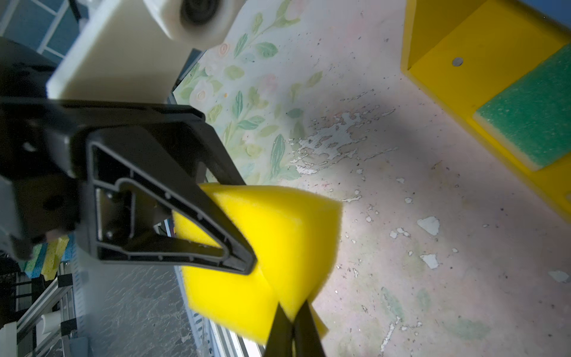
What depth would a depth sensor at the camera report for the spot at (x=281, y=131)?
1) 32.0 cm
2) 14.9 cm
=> 1
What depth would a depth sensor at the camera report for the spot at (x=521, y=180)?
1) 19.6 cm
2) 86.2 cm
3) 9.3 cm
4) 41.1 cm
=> 1
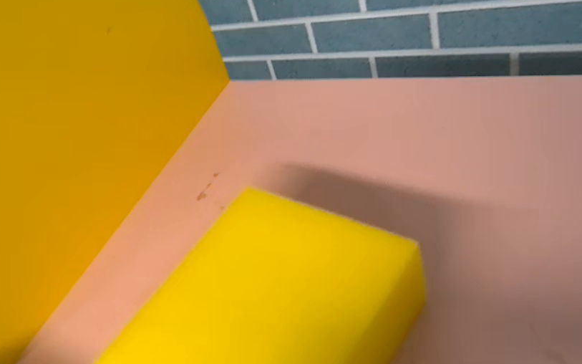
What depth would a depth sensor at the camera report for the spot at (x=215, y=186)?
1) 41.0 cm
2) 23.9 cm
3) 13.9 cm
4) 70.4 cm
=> 2
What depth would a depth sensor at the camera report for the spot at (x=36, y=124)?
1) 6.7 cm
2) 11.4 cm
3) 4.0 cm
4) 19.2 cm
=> 4
